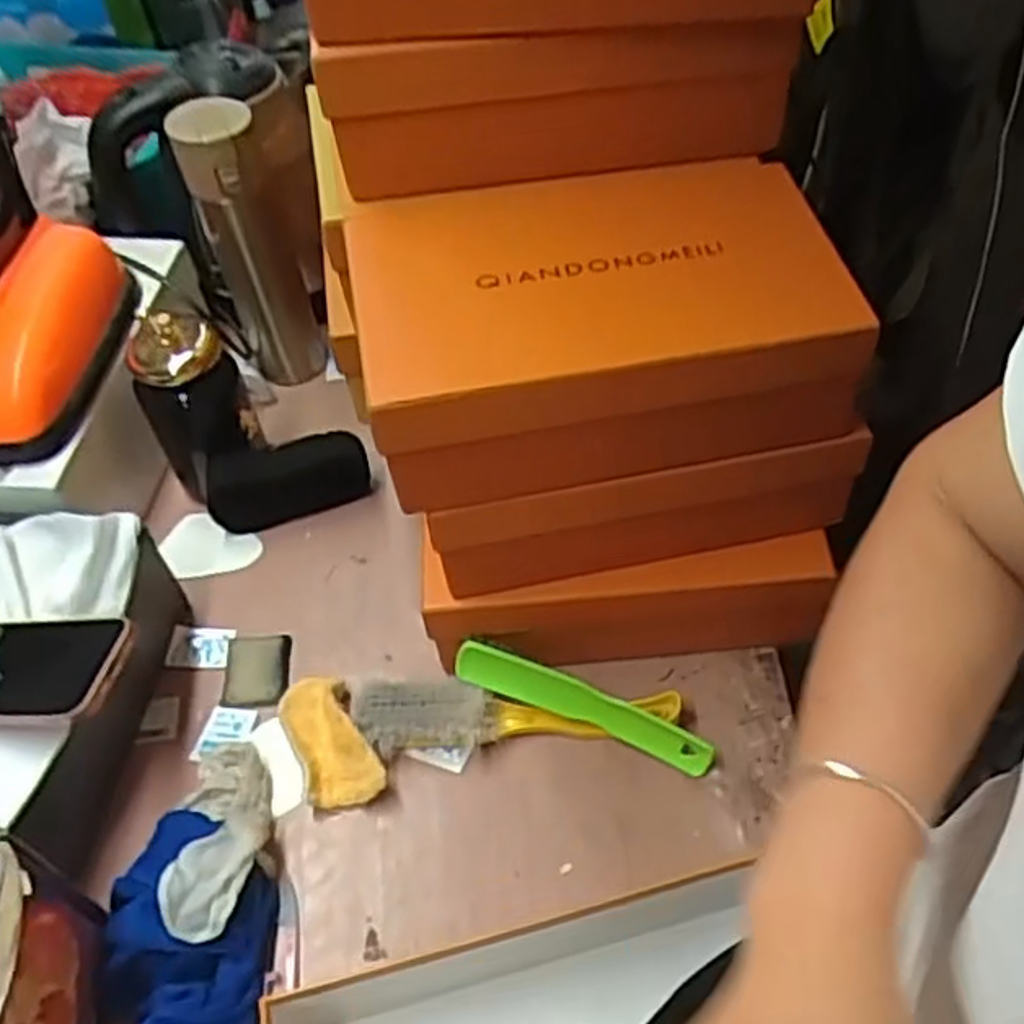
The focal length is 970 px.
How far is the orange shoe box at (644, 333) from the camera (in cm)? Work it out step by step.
Edges: (363, 374), (866, 302)
True size: about 32.5 cm
Apparent size = sqrt((866 - 363)^2 + (374 - 302)^2) = 508 px
Distance = focal length * true size / apparent size = 970 * 32.5 / 508 = 62.1 cm
